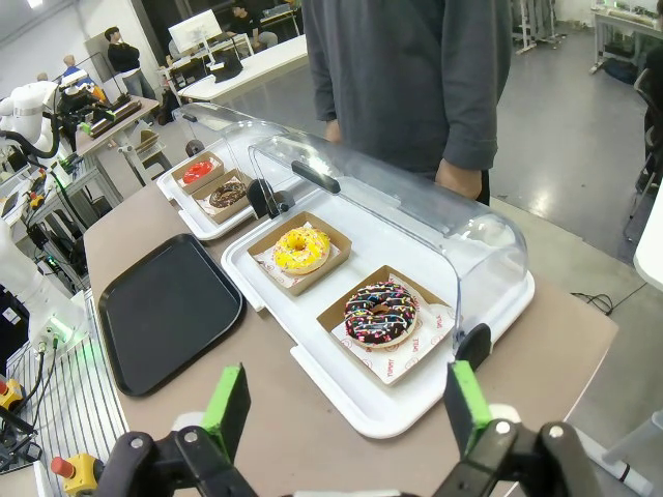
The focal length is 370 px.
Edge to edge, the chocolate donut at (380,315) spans 8.8 centimetres.
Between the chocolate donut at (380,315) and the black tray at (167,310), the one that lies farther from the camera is the black tray.
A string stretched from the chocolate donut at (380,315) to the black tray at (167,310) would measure 40.0 centimetres.
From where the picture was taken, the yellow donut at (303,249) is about 60.4 centimetres away.
